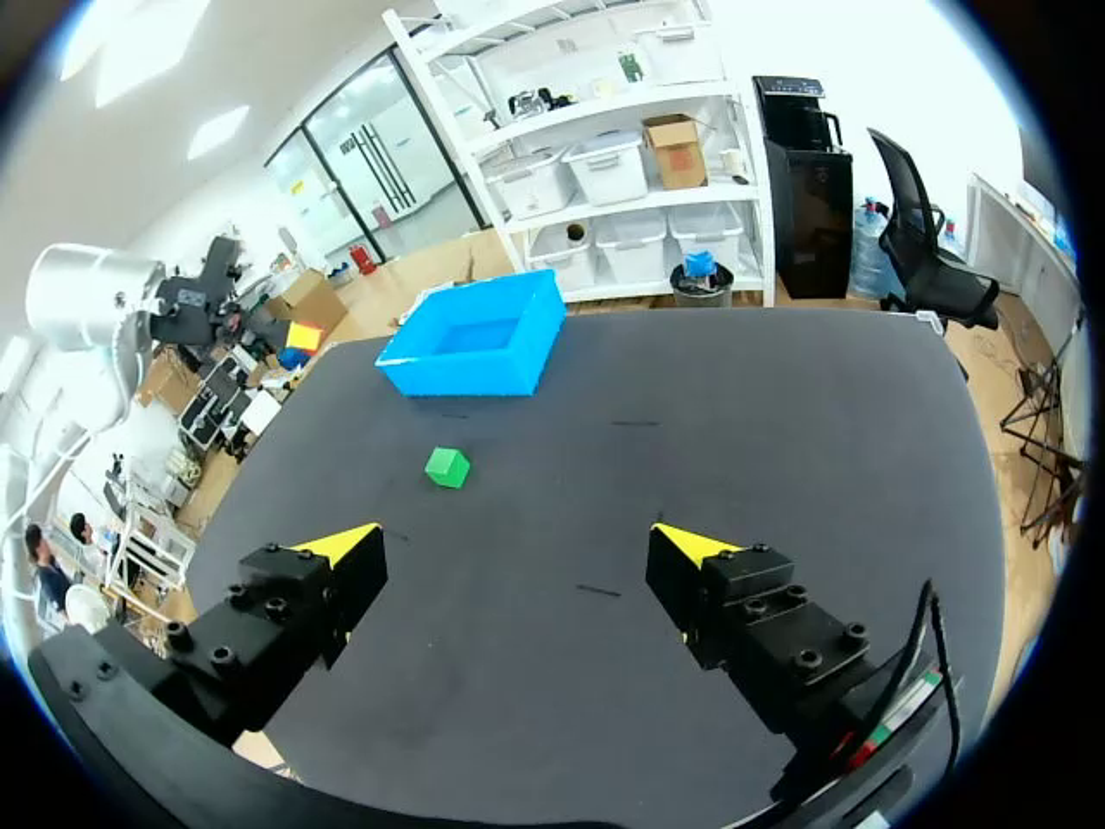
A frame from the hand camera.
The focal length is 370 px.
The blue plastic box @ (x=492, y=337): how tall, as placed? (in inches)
Its top is 2.9 inches up.

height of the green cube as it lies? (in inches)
It's 1.1 inches tall.

